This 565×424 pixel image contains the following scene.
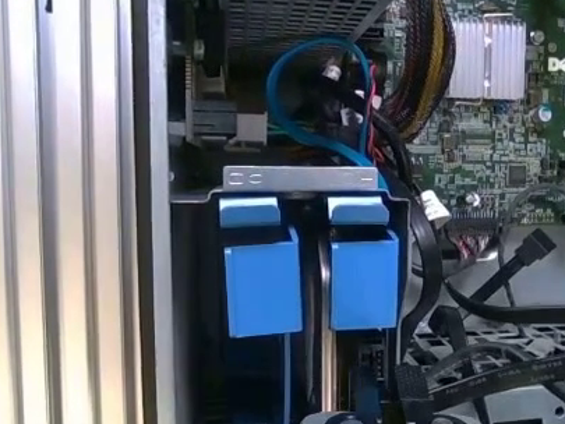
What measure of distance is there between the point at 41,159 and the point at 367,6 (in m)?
0.205

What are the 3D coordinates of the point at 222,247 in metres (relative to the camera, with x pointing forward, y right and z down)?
(0.155, -0.016, 0.010)

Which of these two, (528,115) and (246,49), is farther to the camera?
(528,115)

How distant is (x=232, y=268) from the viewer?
155 millimetres

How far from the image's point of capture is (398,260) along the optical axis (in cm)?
16.1

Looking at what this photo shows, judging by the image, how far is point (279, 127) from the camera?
21.6cm

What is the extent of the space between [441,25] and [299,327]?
5.27 inches

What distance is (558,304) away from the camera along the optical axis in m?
0.323

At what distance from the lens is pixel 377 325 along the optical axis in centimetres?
16.0

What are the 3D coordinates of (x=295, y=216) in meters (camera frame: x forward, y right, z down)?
(0.164, 0.004, 0.001)

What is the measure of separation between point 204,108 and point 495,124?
19.4cm

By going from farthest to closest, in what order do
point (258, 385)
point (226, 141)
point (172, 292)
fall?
point (258, 385), point (226, 141), point (172, 292)

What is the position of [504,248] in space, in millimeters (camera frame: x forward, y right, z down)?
(306, 128, 21)

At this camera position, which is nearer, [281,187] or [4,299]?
[281,187]

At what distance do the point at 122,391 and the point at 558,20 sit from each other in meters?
0.320

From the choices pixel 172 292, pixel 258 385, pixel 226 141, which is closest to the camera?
pixel 172 292

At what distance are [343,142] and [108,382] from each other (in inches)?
7.68

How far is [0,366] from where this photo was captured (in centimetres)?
30.6

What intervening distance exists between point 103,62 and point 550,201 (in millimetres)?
259

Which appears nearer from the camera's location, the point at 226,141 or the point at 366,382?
the point at 366,382

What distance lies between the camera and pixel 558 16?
0.296m

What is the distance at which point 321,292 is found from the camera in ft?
0.537

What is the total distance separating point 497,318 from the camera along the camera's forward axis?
0.302 meters
